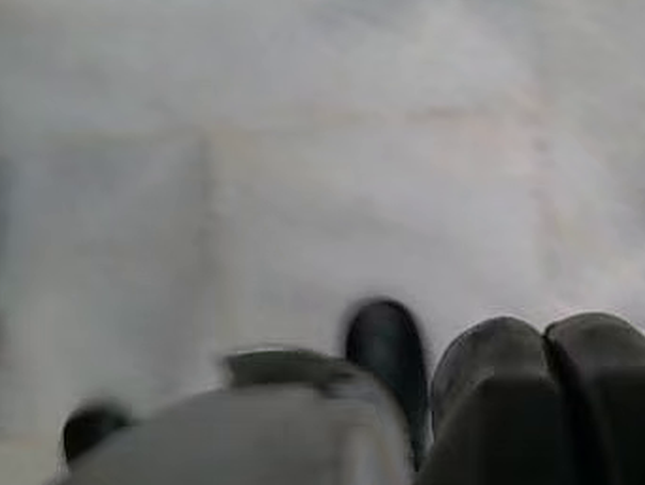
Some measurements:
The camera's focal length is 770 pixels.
The depth of point (x=376, y=225) is 63.0 centimeters.
Seen from the camera, point (x=42, y=401) lies at a depth of 68.0 centimeters.
From where the picture was taken, point (x=627, y=189) is about 59.4 centimeters away.
The depth of point (x=33, y=427) is 68.0 centimeters.
The depth of point (x=459, y=65) is 61.6 centimeters.
